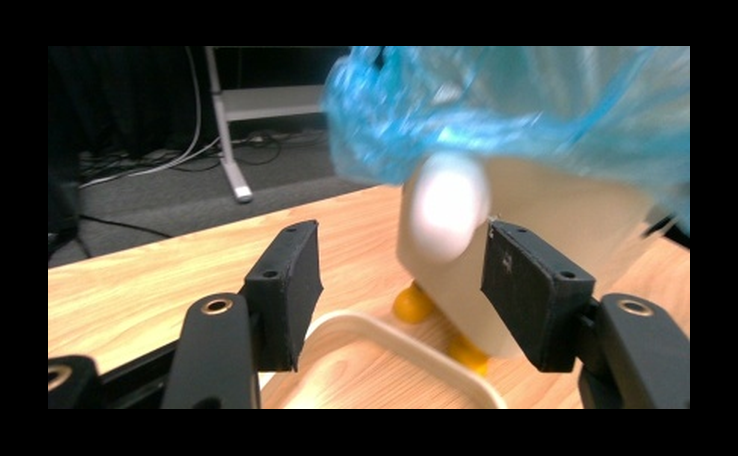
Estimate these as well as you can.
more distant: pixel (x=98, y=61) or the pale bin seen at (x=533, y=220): pixel (x=98, y=61)
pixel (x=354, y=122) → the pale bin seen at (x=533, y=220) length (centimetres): 10.1
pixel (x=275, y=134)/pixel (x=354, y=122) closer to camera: pixel (x=354, y=122)
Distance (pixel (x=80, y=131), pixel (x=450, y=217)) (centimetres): 203.7
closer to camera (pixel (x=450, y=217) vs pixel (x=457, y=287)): pixel (x=450, y=217)
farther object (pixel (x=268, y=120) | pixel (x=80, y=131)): pixel (x=268, y=120)
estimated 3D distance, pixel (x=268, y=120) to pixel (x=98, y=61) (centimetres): 82.3
